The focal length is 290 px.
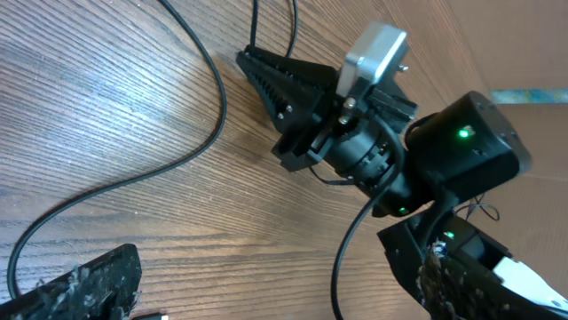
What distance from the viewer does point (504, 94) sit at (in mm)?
843

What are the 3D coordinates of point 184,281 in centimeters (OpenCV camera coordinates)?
(-9.8, 11.7, 28.0)

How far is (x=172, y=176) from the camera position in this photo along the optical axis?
0.260 m

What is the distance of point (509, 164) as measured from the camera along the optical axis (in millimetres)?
193

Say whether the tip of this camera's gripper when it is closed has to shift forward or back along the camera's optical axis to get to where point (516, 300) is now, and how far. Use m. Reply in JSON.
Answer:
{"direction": "back", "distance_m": 0.033}

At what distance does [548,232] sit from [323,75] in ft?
2.703

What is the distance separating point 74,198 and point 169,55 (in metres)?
0.136

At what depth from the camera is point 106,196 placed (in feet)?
0.748

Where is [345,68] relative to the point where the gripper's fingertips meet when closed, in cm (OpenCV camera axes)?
(3.9, -9.1, 8.6)

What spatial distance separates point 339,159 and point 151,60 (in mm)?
177

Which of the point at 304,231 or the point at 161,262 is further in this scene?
the point at 304,231

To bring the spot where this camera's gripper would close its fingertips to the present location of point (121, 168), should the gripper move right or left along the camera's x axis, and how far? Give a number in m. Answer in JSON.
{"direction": "left", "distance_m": 0.132}

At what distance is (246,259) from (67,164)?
7.76 inches

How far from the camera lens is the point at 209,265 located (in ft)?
0.972

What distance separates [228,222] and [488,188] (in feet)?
0.766

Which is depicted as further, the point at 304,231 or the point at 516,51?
the point at 516,51

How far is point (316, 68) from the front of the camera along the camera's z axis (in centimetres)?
23.6

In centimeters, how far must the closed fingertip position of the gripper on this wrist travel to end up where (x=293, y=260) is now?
29.9

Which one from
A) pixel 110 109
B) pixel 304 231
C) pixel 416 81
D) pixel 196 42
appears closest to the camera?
pixel 110 109

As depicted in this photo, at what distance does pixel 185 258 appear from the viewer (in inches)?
10.93

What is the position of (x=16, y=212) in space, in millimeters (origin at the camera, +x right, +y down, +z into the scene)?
(-182, 35, 194)

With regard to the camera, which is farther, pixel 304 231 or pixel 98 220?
pixel 304 231

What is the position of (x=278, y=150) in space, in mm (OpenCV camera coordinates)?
(-6, -9, 258)

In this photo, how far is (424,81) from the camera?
0.560 m

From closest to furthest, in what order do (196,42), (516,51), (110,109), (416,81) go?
1. (110,109)
2. (196,42)
3. (416,81)
4. (516,51)

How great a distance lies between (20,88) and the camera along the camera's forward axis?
0.188 metres

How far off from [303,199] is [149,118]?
211 millimetres
